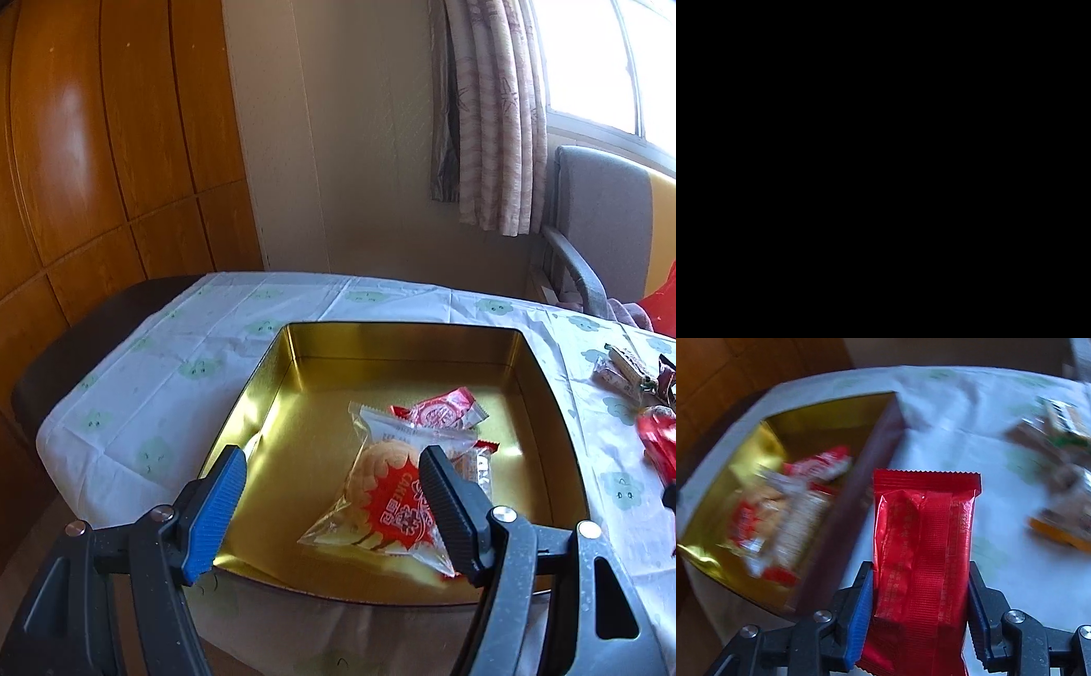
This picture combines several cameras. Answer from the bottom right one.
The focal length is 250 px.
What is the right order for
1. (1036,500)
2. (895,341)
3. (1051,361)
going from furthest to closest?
(895,341) → (1051,361) → (1036,500)

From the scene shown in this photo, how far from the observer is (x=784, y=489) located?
272 mm

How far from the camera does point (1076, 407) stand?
25.4 centimetres

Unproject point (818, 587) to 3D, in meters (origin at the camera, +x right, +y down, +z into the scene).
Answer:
(-0.051, 0.061, 0.183)

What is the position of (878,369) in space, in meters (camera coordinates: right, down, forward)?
(-0.020, -0.295, 0.492)

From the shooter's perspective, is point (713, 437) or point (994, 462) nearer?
point (994, 462)

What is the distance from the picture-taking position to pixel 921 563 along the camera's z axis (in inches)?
4.32

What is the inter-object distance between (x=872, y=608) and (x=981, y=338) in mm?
1423

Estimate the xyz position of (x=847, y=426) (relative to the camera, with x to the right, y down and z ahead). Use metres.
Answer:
(-0.057, -0.121, 0.370)

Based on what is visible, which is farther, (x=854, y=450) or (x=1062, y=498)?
(x=854, y=450)

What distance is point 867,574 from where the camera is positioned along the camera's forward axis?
0.108 m

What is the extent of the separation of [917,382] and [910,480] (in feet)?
1.096

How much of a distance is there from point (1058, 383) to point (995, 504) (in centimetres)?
26.8

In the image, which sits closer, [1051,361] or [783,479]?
[783,479]

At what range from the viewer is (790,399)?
1.910 ft

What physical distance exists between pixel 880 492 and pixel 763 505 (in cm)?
17.5

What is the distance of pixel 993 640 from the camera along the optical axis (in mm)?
67

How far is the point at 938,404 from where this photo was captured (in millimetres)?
334

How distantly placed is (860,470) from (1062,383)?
35.0 centimetres

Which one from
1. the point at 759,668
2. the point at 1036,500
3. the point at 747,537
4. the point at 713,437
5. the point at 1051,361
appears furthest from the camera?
the point at 1051,361

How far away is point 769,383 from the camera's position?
1241 millimetres

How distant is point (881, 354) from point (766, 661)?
1.804m

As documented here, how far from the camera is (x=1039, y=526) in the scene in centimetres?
18.1
